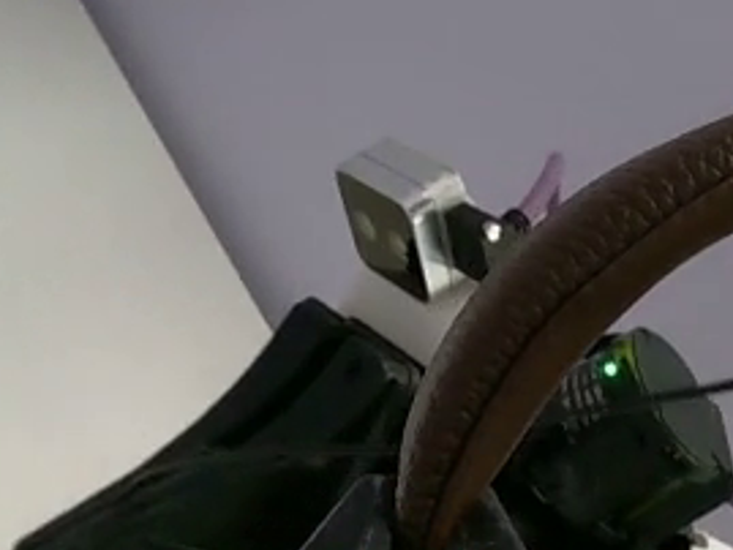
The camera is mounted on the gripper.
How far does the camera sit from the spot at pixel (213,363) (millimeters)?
Around 817 millimeters.

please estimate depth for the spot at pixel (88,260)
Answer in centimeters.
Around 75.1 centimeters.

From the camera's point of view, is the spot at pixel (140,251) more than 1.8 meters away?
No.

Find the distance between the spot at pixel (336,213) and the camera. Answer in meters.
Around 0.883 meters.

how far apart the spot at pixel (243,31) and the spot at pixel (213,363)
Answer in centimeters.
Around 26.4 centimeters.

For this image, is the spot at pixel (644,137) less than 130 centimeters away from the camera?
Yes.

